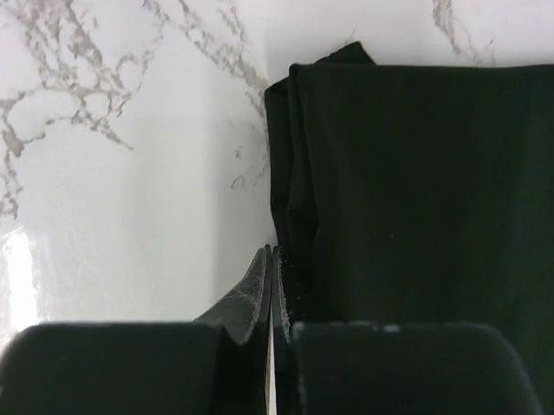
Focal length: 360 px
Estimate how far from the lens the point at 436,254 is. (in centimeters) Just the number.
16.8
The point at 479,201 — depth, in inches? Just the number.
6.8
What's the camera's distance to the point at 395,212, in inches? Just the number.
6.4
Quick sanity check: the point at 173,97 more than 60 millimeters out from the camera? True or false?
True.
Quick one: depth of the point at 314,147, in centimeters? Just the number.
14.8
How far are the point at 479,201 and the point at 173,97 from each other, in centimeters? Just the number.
14.8
